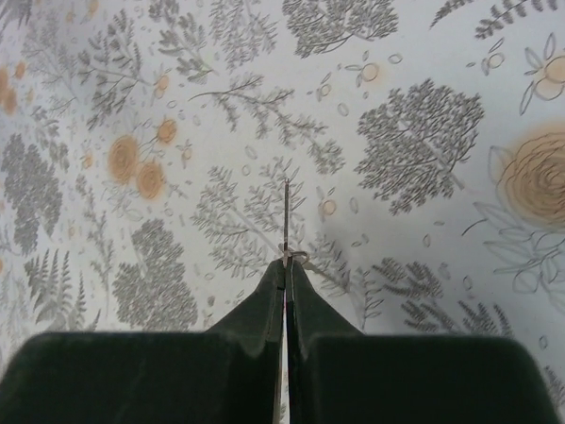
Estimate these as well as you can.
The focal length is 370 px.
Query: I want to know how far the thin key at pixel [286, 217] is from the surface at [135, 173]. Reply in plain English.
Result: Looks like 0.147 meters.
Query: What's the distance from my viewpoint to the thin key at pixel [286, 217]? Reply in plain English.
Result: Around 0.211 meters.
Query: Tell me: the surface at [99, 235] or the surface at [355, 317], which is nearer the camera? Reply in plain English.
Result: That's the surface at [355, 317].
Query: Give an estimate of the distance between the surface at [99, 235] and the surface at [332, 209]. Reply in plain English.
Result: I get 0.217 meters.
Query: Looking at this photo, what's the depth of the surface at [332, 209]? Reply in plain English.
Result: About 0.196 meters.
